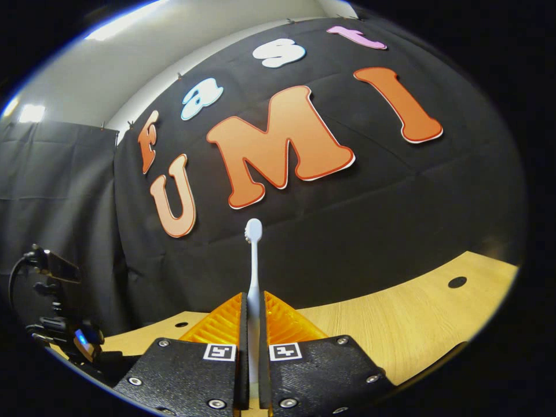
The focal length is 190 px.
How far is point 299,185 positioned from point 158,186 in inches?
24.94

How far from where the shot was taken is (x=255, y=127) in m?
0.487

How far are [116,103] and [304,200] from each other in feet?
7.346

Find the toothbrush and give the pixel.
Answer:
(254, 260)

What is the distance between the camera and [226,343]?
65mm

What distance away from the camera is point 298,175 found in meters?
0.459

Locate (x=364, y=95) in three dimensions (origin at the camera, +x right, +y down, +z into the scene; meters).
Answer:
(0.245, -0.339, 0.365)

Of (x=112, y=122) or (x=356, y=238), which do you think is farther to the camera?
(x=112, y=122)

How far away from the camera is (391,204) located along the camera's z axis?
1.258ft

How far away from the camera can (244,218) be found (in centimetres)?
53.9

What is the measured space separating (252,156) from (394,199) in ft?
1.293

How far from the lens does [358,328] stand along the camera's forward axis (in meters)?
0.300

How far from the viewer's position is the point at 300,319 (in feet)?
0.297

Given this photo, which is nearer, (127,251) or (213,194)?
(213,194)

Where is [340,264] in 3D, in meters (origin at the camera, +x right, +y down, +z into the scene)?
(0.164, 0.159, 0.442)

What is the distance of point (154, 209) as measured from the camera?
2.412 ft

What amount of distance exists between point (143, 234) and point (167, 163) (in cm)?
43.9

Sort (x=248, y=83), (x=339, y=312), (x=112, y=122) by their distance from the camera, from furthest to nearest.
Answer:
(x=112, y=122)
(x=248, y=83)
(x=339, y=312)
